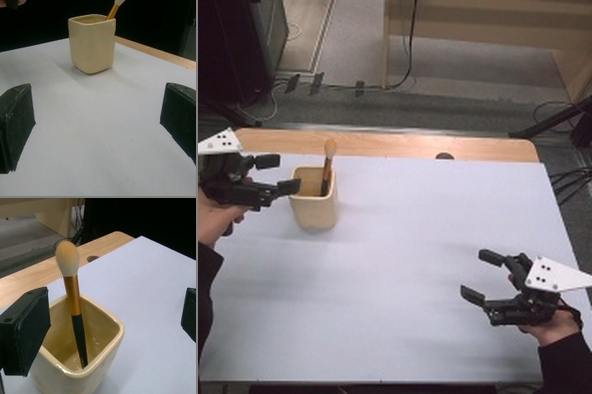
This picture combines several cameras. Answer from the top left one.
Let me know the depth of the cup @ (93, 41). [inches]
14.3 in
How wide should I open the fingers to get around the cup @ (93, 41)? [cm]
9.9 cm
